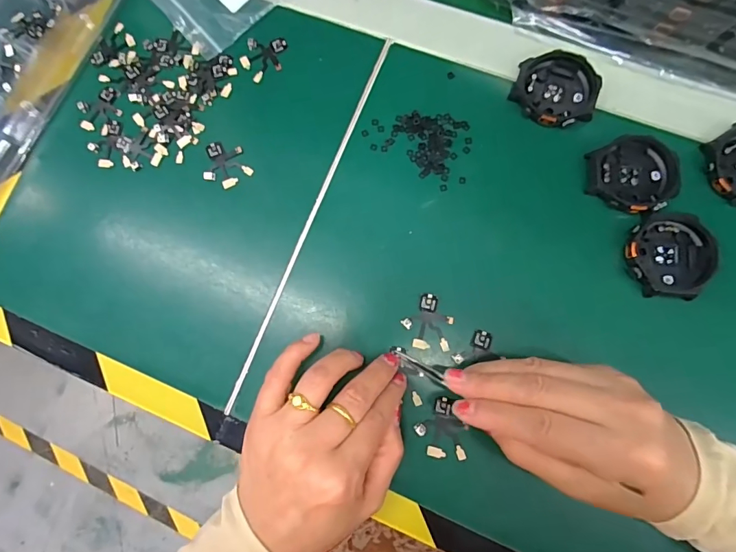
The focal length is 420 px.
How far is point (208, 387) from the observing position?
0.862ft

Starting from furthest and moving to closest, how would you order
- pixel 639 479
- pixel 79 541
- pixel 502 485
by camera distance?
pixel 79 541 → pixel 502 485 → pixel 639 479

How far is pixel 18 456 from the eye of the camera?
99.3 centimetres

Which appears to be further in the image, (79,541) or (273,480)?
(79,541)

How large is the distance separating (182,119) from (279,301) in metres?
0.152

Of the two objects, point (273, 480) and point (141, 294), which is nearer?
point (273, 480)

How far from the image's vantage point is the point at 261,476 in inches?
8.70

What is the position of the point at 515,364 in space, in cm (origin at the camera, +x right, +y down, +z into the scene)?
(8.0, 4.8, 24.0)

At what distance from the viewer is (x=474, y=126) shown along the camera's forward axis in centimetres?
29.9

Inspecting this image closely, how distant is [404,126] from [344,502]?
0.774ft

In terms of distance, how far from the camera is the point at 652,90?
1.006 feet

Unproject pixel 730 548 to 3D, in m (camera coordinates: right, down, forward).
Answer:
(0.171, 0.129, 0.219)

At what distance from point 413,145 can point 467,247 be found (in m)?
0.079

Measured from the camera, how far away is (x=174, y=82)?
0.977 feet

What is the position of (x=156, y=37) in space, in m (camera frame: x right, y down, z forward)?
(-0.160, -0.180, 0.305)

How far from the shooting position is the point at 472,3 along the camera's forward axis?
12.56 inches

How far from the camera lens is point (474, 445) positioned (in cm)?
26.4

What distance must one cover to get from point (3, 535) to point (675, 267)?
1.437m

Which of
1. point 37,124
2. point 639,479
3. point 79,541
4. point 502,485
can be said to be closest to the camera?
point 639,479

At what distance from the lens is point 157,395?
0.262 meters

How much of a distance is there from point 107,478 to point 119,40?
3.418 ft

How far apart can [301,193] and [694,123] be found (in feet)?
0.881
